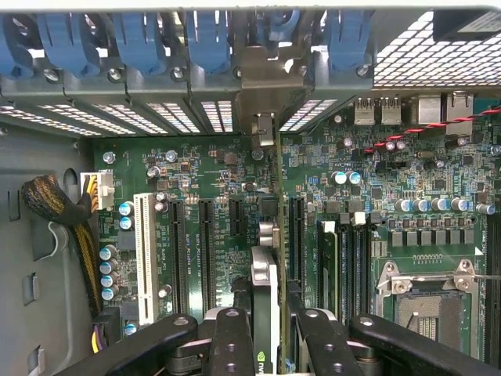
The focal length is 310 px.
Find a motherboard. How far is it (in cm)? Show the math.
Location: (385, 223)
Edge pixels: (101, 211), (486, 238)
Apparent span = √((486 − 101)² + (238 − 211)²) = 386 px
Real span ≈ 27.3 cm
Depth = focal length × real span / apparent span = 310 × 27.3 / 386 = 21.9 cm
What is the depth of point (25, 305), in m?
0.148
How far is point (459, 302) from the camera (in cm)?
22.0
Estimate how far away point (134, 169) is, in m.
0.208
